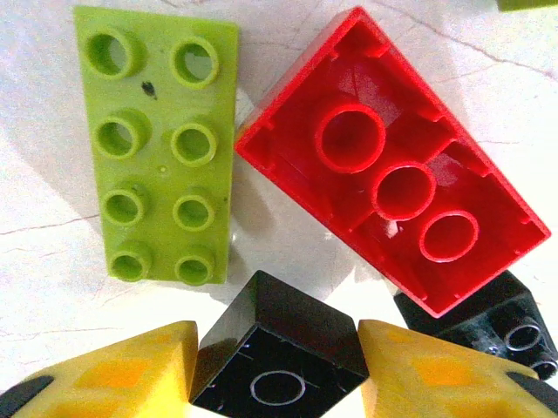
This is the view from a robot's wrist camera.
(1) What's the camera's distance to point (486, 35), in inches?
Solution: Maybe 3.0 in.
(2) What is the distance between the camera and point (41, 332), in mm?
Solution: Point (41, 332) sits about 111 mm away.
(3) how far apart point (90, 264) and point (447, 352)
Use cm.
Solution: approx 9.6 cm
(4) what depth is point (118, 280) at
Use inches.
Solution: Somewhere near 4.1 in.
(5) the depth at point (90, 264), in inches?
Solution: Roughly 3.9 in.
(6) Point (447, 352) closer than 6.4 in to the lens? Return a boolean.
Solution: true
